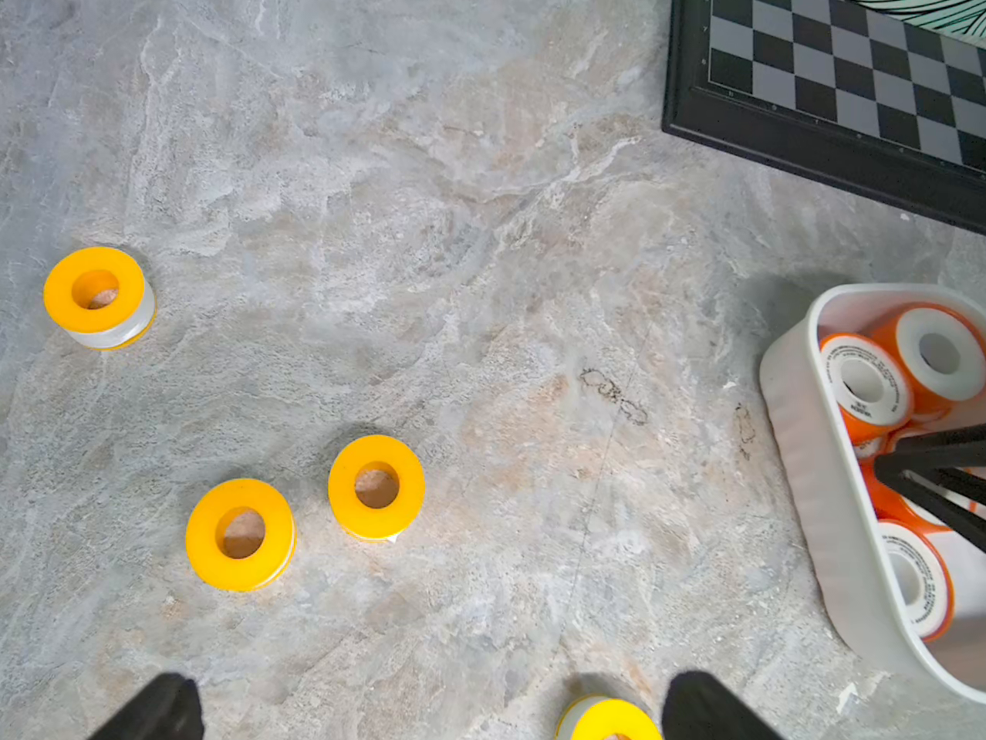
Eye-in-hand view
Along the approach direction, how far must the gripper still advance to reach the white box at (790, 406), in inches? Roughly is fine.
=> 10 in
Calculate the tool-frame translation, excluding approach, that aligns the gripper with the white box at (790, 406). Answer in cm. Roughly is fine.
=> 25 cm to the right, then 8 cm down
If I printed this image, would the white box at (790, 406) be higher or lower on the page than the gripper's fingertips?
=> higher
